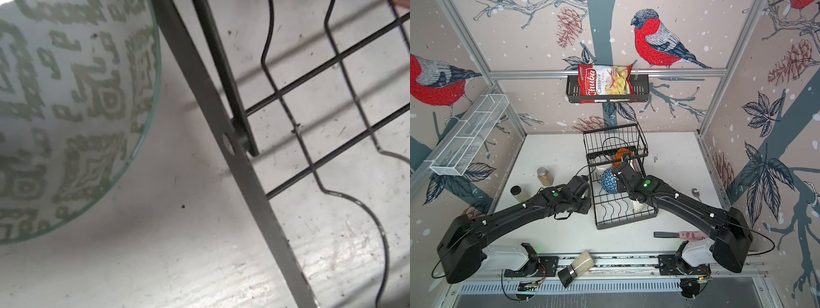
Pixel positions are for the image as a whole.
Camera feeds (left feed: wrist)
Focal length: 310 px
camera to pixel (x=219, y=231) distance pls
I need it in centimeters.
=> 17.0cm from the camera.
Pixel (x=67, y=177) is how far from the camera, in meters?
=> 0.140m or so.
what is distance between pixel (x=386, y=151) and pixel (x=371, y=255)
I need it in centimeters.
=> They're about 5.6cm apart.
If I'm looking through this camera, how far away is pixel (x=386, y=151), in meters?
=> That's 0.161m.
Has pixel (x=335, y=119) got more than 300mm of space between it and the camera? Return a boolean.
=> false
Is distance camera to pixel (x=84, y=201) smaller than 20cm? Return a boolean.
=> true
